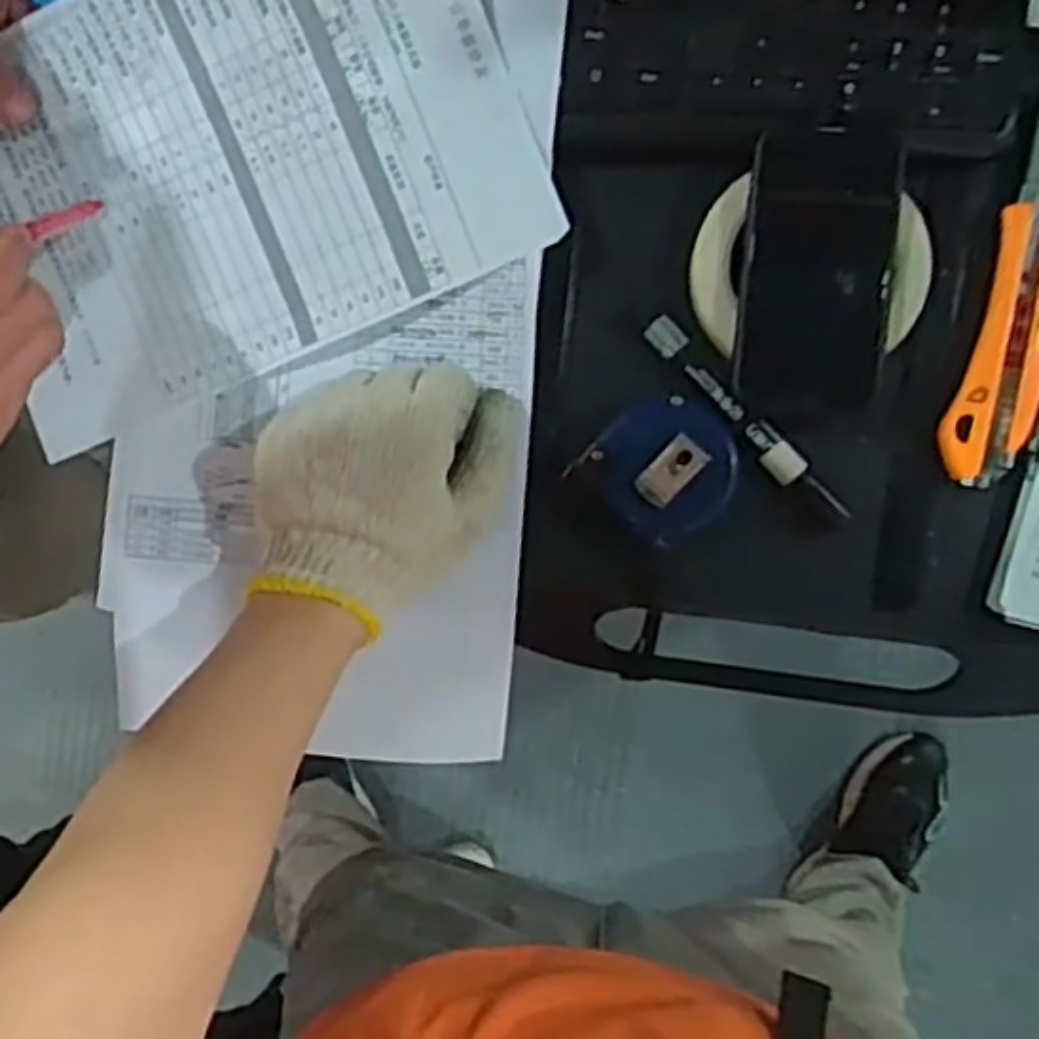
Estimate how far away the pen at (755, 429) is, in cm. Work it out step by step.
Opposite edges: (647, 321), (841, 522)
True span across the view: about 13.5 cm
Apparent span = sqrt((841 - 647)^2 + (522 - 321)^2) = 279 px
Focal length: about 1070 px
Distance = focal length * true span / apparent span = 1070 * 13.5 / 279 = 51.8 cm
